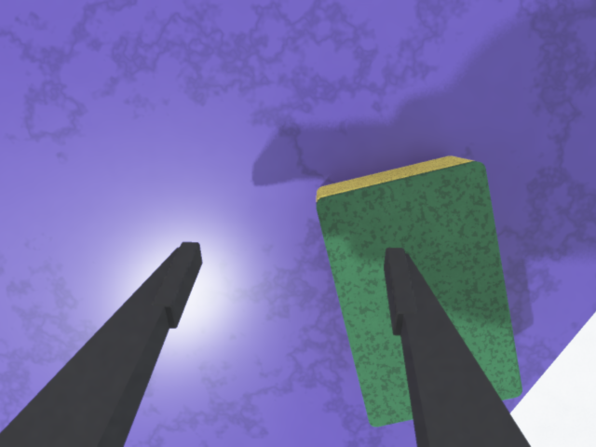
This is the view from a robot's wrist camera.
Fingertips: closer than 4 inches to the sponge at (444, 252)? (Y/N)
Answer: Y.
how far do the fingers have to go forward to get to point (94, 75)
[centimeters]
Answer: Close to 6.7 centimeters.
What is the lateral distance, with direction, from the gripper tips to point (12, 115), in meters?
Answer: About 0.124 meters left, I think.
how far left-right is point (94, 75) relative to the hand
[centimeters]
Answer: 8.7 centimeters left, roughly.
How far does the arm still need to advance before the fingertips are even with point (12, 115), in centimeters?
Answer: Approx. 6.0 centimeters.
